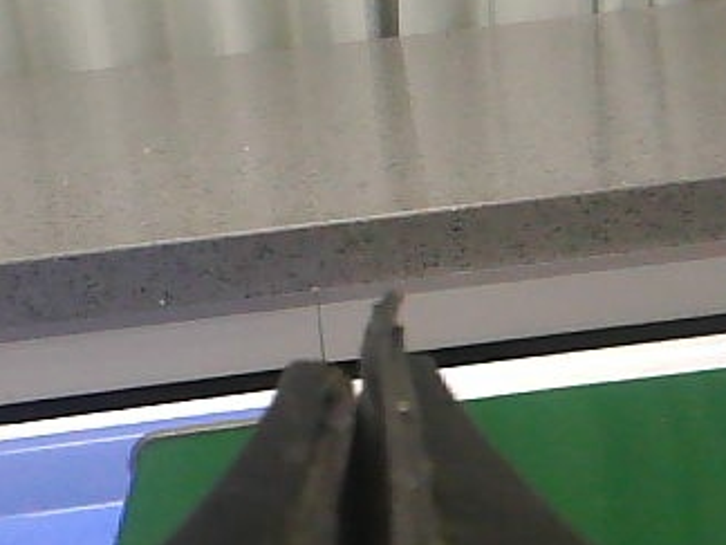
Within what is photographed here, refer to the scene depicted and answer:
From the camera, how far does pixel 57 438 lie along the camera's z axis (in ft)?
1.774

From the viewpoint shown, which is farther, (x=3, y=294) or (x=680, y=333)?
(x=680, y=333)

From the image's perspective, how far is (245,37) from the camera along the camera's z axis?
116.9 centimetres

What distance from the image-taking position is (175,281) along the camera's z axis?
0.606m

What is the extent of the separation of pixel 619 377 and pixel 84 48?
2.581 feet

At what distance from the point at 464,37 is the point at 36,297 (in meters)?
0.647

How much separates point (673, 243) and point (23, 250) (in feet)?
1.184

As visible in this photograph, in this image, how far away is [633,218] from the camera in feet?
1.984

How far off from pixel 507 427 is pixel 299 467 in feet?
1.131

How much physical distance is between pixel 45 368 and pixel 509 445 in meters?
0.311

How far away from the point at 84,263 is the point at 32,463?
0.115 metres

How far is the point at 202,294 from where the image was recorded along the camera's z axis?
61.0cm

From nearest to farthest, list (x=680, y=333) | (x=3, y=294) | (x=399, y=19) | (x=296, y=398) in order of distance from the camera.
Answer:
1. (x=296, y=398)
2. (x=3, y=294)
3. (x=680, y=333)
4. (x=399, y=19)

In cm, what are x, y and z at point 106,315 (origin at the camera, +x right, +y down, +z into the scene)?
(-14.2, 2.3, 61.2)

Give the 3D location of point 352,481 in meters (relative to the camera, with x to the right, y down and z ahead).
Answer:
(-0.001, 0.020, 0.109)

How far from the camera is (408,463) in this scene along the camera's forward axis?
0.308 feet

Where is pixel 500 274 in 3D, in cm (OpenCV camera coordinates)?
(7.7, 0.1, 61.7)

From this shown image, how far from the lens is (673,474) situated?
1.275ft

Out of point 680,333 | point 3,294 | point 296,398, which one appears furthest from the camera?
point 680,333

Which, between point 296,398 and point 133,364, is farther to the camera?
point 133,364

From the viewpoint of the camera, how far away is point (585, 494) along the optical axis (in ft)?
1.257

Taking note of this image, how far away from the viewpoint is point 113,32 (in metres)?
1.179
